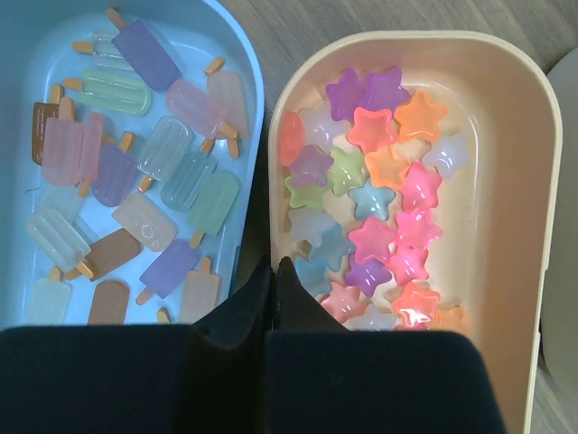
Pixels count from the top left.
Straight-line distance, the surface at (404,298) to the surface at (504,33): 13 centimetres.
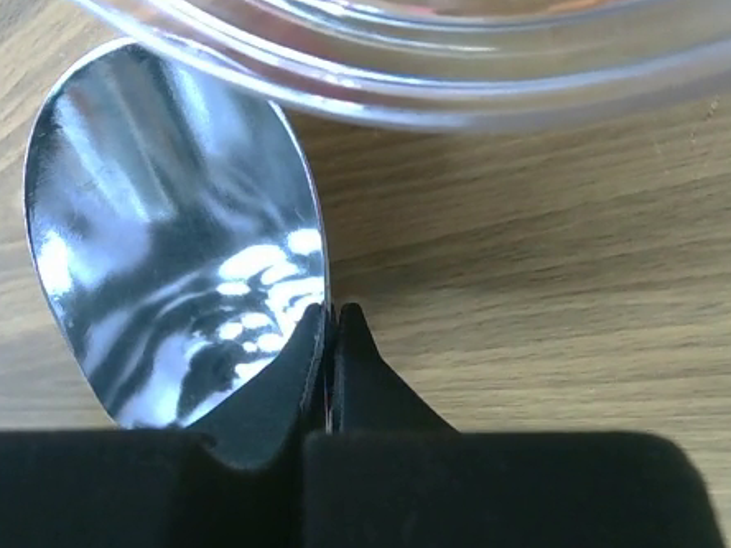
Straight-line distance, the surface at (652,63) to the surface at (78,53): 11 centimetres.
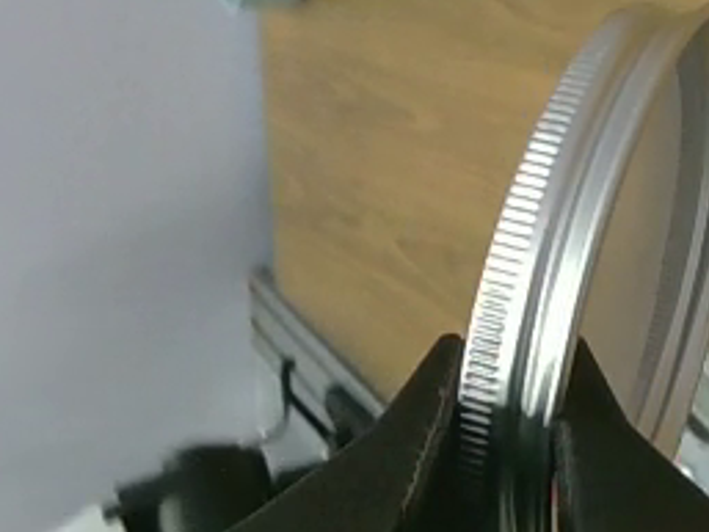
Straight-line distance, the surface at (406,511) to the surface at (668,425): 10 centimetres.
